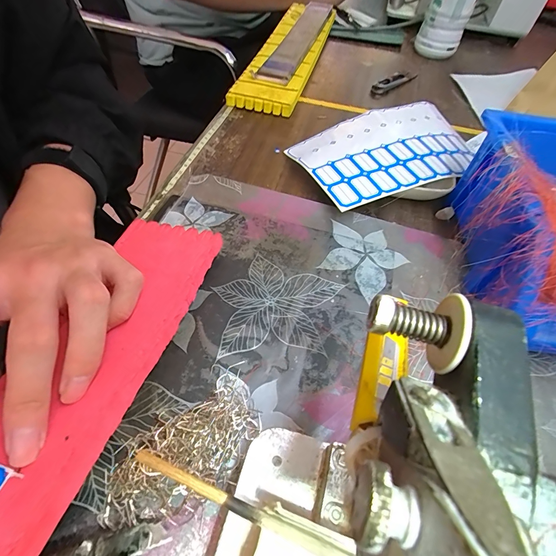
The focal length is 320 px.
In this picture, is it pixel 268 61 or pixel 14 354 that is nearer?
pixel 14 354

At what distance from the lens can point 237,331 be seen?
0.700 ft

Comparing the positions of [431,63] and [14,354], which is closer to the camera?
[14,354]

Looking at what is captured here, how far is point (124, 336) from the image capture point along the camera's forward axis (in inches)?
7.32

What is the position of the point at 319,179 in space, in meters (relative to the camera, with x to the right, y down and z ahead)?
(0.037, -0.087, 0.283)

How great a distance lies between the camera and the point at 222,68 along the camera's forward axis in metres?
0.65

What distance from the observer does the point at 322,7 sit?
21.53 inches

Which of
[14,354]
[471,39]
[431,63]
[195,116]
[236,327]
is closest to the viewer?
[14,354]

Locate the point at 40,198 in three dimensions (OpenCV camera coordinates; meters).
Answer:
(-0.174, -0.058, 0.236)

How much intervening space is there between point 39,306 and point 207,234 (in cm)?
11.7

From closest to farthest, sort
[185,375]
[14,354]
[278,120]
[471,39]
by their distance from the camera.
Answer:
1. [14,354]
2. [185,375]
3. [278,120]
4. [471,39]

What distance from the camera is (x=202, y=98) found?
2.451ft

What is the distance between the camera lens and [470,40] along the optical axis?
0.57 m

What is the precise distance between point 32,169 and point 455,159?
0.37 metres

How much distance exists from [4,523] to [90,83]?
1.126 ft

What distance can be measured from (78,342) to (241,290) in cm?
10.8

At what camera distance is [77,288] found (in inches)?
6.18

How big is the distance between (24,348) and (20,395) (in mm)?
21

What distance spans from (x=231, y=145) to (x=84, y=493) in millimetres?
315

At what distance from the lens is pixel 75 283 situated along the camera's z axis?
16.0 centimetres

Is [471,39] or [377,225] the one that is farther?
[471,39]

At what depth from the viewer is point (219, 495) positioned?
124 millimetres

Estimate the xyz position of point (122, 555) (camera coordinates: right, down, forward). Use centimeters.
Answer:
(-6.5, 11.6, 13.4)
